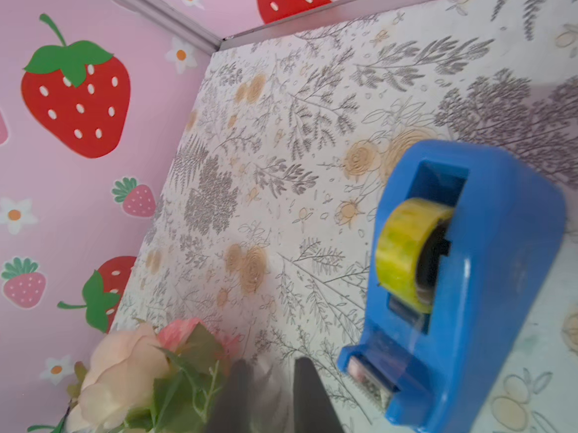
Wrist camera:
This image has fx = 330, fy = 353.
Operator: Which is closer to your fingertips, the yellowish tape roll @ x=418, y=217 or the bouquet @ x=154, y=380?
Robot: the yellowish tape roll
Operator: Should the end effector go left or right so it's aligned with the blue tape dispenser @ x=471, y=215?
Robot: right
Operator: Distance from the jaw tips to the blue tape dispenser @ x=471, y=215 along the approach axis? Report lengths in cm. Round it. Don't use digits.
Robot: five centimetres
